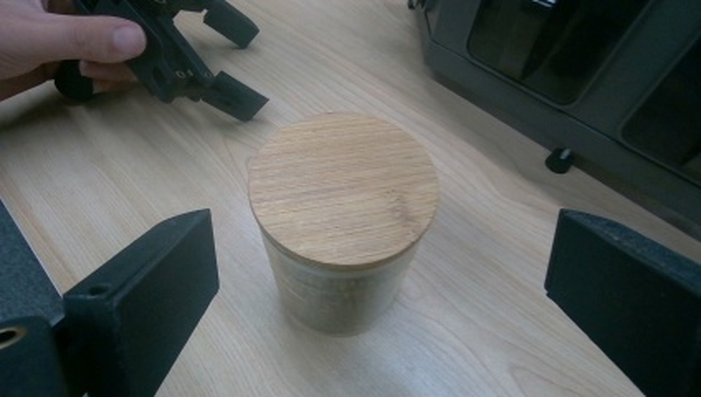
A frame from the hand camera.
the wooden lid physical width - 6.0 centimetres
the wooden lid distance from viewpoint - 11.7 centimetres
